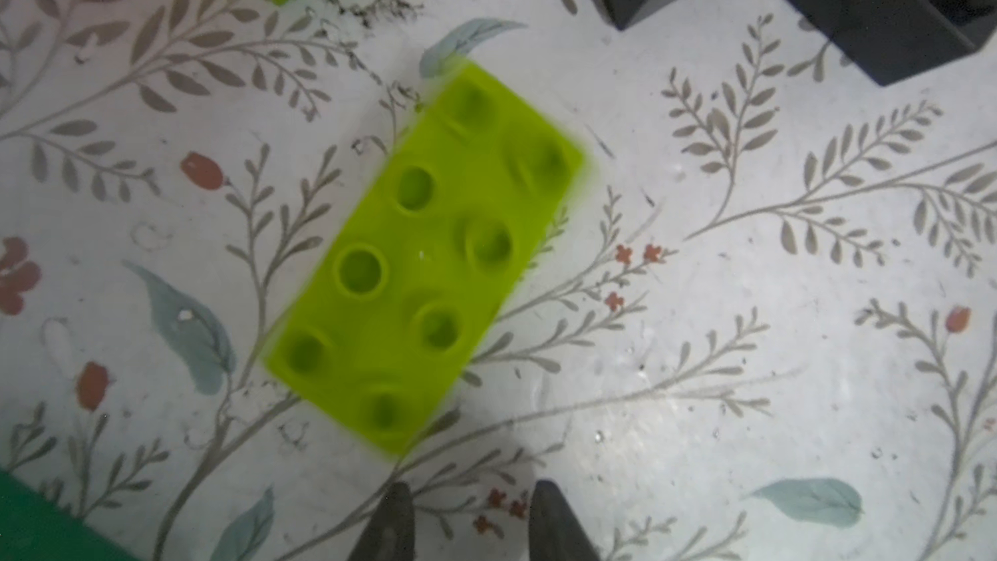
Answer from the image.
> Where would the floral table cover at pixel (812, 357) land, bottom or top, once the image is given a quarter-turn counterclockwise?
top
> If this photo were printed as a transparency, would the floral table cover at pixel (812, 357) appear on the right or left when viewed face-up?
right
